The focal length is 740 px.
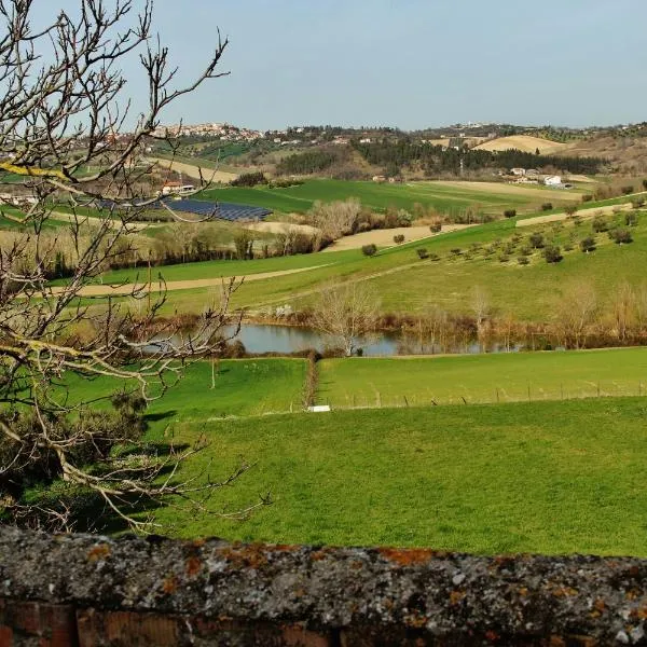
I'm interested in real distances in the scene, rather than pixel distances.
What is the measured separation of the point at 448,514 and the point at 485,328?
4409cm

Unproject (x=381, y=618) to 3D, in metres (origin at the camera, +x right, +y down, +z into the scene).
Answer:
(0.19, 0.96, 2.41)

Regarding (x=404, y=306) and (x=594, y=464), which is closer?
(x=594, y=464)

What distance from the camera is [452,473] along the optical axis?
1168 inches

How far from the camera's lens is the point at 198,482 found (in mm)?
28797

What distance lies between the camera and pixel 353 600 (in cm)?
246

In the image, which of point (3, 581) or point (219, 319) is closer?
point (3, 581)

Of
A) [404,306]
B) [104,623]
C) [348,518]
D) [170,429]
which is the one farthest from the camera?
[404,306]

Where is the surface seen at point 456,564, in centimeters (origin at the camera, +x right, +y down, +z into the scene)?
(46, 83, 254)

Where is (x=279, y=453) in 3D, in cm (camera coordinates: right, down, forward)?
(-199, 592, 3372)

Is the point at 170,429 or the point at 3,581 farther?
the point at 170,429

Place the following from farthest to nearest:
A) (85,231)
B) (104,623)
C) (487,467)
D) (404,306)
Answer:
(404,306), (487,467), (85,231), (104,623)

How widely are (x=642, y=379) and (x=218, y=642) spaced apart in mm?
43170

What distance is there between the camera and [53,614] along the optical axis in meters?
2.58

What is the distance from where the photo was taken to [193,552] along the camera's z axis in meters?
2.70

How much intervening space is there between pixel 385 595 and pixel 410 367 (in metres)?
49.1

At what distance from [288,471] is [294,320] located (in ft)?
145

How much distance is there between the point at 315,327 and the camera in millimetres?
71062

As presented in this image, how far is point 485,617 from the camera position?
2361mm

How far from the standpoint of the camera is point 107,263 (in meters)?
7.69

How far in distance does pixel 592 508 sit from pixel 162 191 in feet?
71.4

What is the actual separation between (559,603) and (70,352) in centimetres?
491

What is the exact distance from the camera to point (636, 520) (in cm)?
2308
